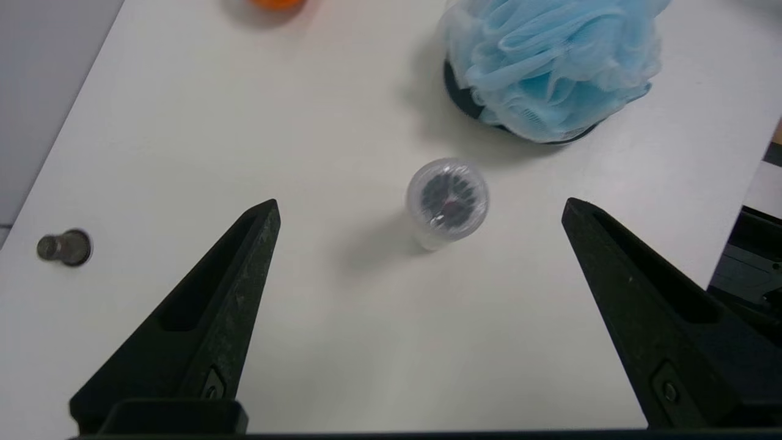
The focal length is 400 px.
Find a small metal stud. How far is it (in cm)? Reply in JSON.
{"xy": [65, 248], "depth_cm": 34.6}
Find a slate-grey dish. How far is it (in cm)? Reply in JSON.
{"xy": [464, 104], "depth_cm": 32.3}
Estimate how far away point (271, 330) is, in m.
0.34
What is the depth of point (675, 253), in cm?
30.9
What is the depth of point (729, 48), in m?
0.32
